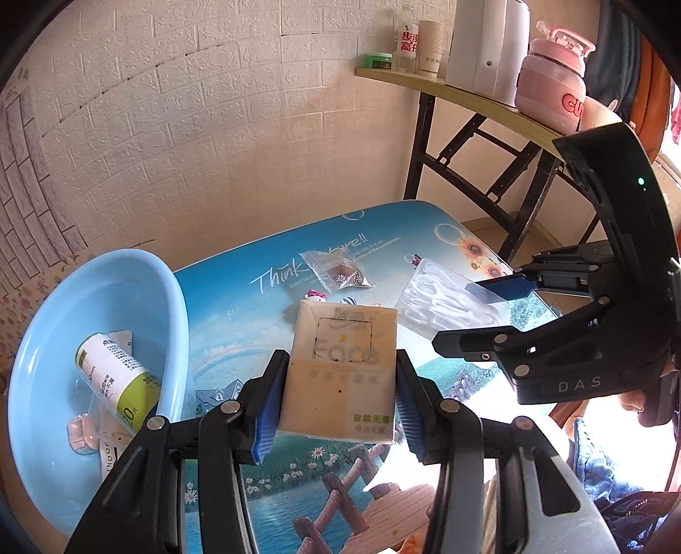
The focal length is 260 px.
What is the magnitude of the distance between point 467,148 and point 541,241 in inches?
33.61

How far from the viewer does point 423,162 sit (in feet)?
2.163

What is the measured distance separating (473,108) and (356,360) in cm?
39.8

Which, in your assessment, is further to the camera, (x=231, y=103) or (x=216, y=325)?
(x=231, y=103)

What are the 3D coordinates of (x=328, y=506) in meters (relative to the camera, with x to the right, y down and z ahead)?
(-0.008, 0.161, 0.144)

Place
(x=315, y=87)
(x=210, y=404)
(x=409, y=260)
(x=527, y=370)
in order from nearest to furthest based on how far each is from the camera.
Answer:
(x=527, y=370) → (x=210, y=404) → (x=409, y=260) → (x=315, y=87)

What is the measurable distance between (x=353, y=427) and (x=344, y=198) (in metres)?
0.828

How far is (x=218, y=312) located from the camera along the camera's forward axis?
0.262m

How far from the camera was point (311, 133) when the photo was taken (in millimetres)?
629

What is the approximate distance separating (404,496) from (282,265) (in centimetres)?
27.2

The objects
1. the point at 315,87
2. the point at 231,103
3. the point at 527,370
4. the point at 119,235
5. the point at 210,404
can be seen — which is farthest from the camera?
the point at 119,235

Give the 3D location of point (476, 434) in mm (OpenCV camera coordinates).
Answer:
(41, 44, 62)

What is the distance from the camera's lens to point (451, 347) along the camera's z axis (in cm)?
14.4

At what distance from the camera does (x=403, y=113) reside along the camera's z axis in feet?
2.183

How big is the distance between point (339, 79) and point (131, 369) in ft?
2.431

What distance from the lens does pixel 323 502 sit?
5.78 inches

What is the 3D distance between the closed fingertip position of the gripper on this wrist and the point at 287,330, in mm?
130

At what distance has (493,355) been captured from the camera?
0.381 feet

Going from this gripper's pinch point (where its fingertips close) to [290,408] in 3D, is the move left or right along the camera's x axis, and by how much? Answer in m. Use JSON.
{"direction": "left", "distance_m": 0.020}

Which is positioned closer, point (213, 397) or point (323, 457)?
point (323, 457)

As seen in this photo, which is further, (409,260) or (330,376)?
(409,260)

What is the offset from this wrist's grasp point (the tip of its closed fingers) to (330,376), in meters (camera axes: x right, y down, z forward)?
(-0.004, 0.002, -0.026)

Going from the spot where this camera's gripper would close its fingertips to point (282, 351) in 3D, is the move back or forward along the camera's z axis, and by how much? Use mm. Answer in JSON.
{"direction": "back", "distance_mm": 19}

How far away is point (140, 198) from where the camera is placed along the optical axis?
0.540 meters

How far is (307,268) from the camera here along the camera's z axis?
0.305 metres

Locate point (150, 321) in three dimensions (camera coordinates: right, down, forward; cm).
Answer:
(-19.2, 3.3, 21.3)

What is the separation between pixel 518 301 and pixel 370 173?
67.5cm
